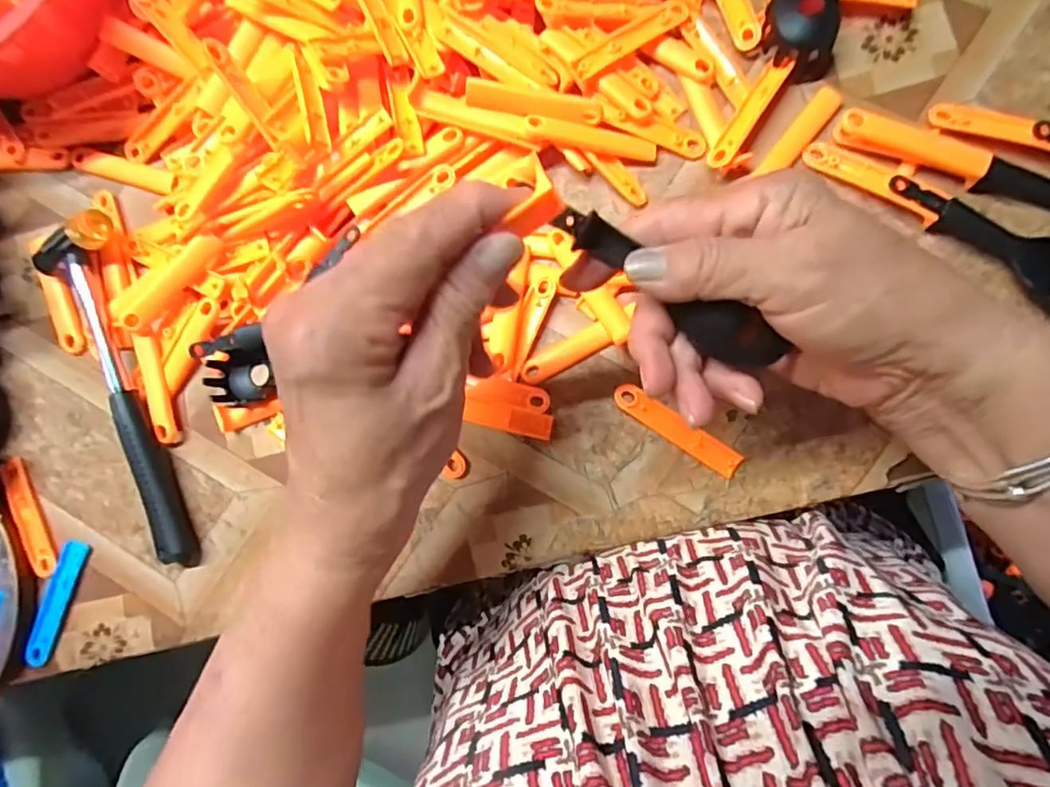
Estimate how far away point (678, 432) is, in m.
0.310
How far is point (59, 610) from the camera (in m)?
0.338
